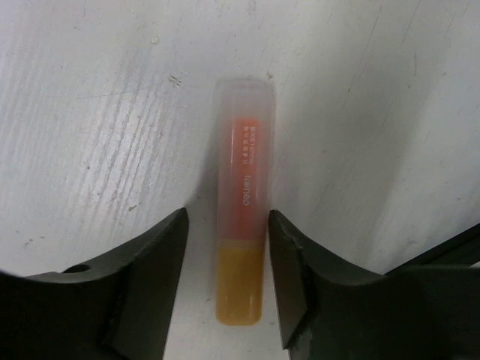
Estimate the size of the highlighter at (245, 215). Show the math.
Real size ≈ 11.9 cm
Opposite edges: (245, 79), (245, 325)
Apparent size = 325 - 79 = 246 px
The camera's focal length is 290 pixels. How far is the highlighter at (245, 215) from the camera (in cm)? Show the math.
Distance = focal length * real size / apparent size = 290 * 11.9 / 246 = 14.0 cm
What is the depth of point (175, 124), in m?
0.142
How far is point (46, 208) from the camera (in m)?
0.147
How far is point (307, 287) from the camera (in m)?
0.068
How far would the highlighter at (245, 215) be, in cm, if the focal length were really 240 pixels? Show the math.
Distance = focal length * real size / apparent size = 240 * 11.9 / 246 = 11.6 cm
